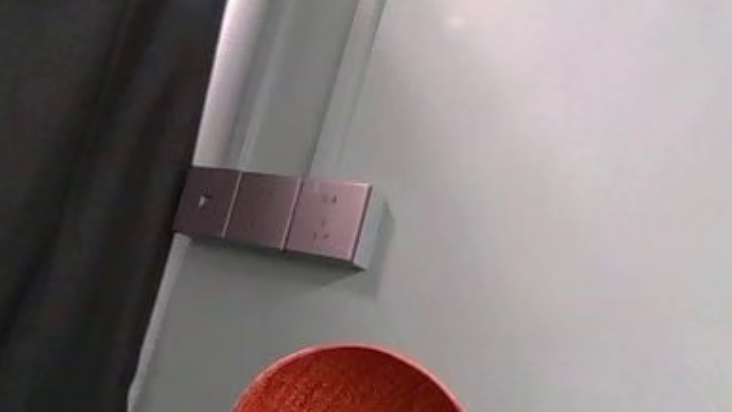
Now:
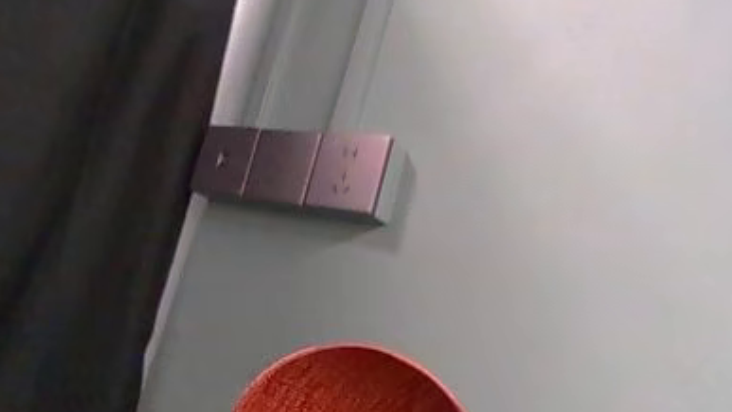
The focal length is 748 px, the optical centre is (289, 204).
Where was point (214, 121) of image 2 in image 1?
[196, 162]
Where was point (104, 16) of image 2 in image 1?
[86, 60]
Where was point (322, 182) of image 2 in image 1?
[302, 227]
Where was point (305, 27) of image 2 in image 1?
[286, 67]
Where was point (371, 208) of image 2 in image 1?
[350, 255]
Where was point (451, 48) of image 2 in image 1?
[428, 93]
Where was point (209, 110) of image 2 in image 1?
[191, 150]
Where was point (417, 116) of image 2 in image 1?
[395, 161]
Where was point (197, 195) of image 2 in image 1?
[180, 235]
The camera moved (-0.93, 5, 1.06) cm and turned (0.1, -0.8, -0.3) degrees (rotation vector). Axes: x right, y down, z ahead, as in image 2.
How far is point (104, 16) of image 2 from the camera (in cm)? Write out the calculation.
Match in image 1: (86, 60)
Lens distortion: small
Without the rotation = (86, 60) rotated by (-0.1, 0.8, 0.3) degrees = (98, 61)
Shift in y = 61 - 16 = 45 px
Pixels from centre = 61 - 204 = -143 px
Depth = (focal length · move down - pixels from centre · move ahead) / shift = (748 · 5 - (-143) · 1.06) / 45 = (3740 - (-151.58)) / 45 = 3891.58 / 45 = 86.5 cm
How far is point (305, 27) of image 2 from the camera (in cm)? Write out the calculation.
Match in image 1: (286, 67)
Lens distortion: small
Without the rotation = (286, 67) rotated by (-0.1, 0.8, 0.3) degrees = (297, 68)
Shift in y = 68 - 27 = 41 px
Pixels from centre = 68 - 204 = -136 px
Depth = (focal length · move down - pixels from centre · move ahead) / shift = (748 · 5 - (-136) · 1.06) / 41 = (3740 - (-144.16)) / 41 = 3884.16 / 41 = 94.7 cm
